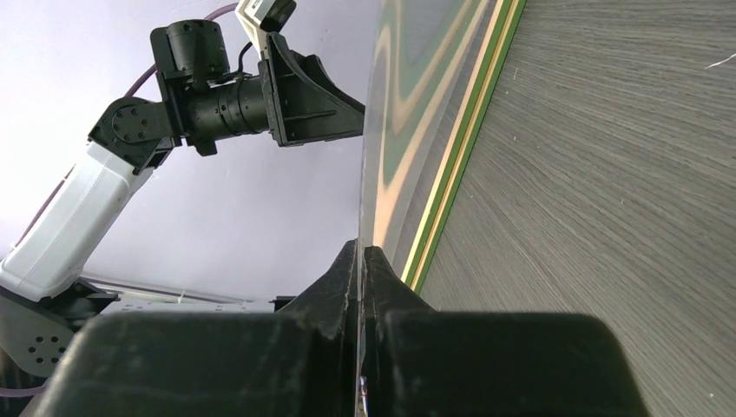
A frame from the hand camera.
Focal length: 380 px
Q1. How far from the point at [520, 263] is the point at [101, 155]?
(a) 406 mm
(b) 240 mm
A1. a

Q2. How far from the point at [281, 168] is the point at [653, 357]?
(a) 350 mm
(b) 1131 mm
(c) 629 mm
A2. c

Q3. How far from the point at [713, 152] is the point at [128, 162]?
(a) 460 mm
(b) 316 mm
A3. a

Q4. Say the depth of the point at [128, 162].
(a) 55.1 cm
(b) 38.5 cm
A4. b

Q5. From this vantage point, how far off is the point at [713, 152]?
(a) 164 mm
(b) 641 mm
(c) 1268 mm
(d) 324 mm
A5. a

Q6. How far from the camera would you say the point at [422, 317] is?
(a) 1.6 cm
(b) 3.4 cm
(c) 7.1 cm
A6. b

